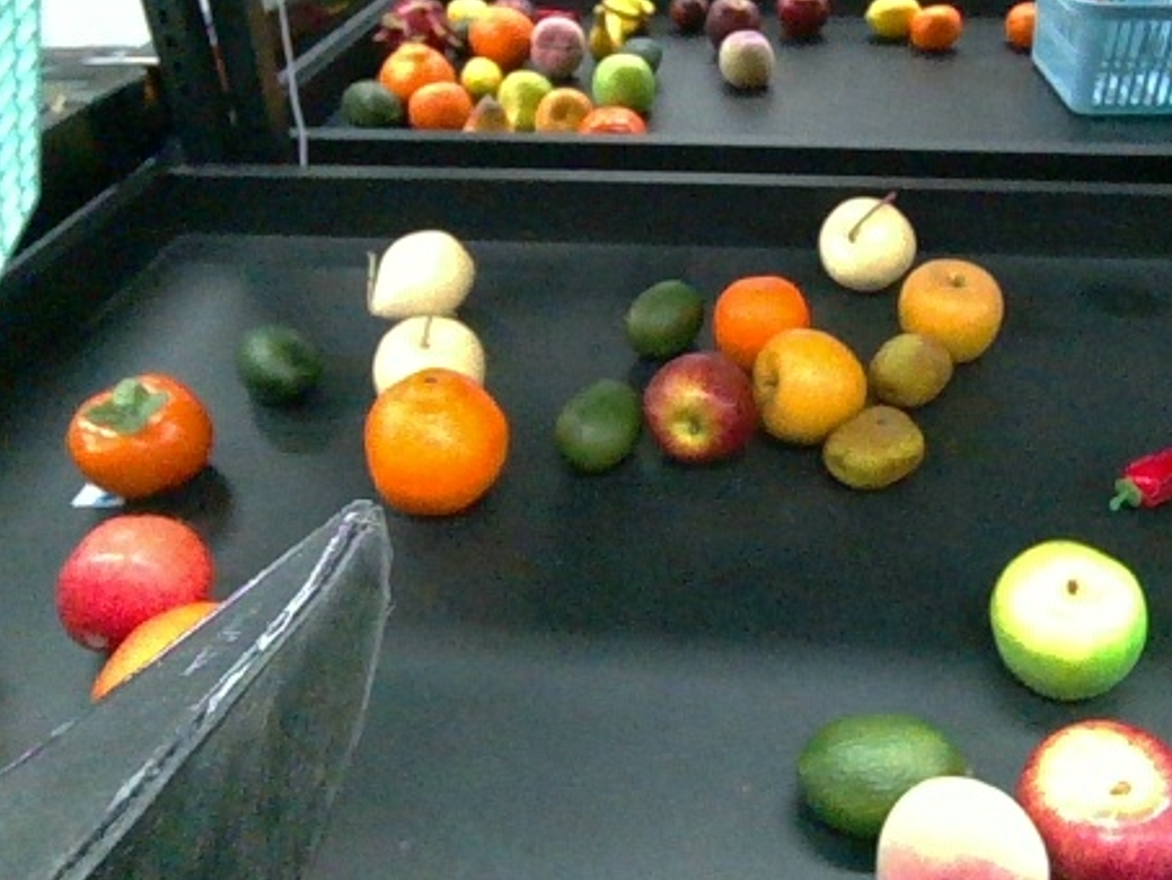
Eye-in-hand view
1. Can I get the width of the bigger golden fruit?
Just about 3.4 in.
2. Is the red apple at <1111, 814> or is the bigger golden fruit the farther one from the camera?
That's the bigger golden fruit.
